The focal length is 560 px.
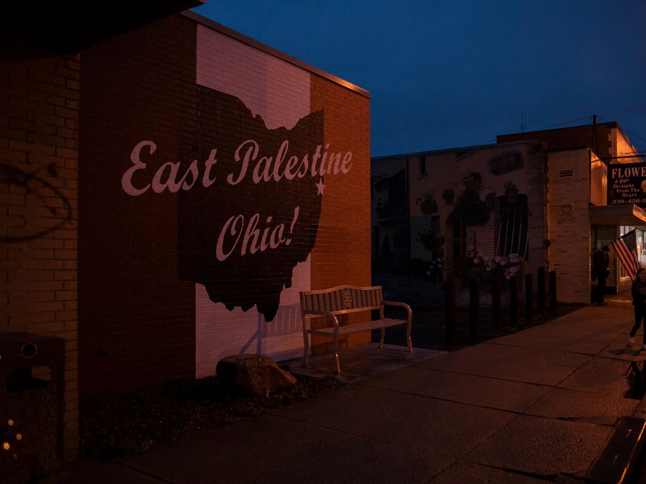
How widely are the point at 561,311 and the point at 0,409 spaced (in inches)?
615

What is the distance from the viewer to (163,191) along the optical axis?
6.80 m

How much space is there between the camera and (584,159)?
18.5 m

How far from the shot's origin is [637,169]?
18.3 metres

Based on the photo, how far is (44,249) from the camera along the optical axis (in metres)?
4.56

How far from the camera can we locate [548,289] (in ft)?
57.4

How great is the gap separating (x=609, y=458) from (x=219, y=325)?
15.6ft

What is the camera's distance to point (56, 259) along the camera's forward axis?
4.63 m

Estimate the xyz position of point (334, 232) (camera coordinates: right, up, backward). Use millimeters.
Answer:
(195, 164, -9718)

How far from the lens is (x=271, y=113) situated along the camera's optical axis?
333 inches

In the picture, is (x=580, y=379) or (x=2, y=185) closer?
(x=2, y=185)

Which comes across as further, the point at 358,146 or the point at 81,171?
the point at 358,146

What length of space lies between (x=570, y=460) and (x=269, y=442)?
8.35 ft

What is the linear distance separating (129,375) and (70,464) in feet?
6.40

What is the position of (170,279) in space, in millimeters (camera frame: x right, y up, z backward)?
(-1837, -452, -6856)

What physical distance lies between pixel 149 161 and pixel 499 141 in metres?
28.1

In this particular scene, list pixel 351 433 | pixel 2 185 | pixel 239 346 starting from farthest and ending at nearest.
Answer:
pixel 239 346 > pixel 351 433 > pixel 2 185

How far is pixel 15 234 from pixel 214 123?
3579mm

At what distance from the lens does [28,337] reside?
3973 mm

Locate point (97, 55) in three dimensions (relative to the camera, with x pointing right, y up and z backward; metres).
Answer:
(-2.45, 2.02, -6.19)

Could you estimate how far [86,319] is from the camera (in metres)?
5.99

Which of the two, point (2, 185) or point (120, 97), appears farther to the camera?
point (120, 97)

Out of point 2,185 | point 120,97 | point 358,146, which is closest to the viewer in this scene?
point 2,185
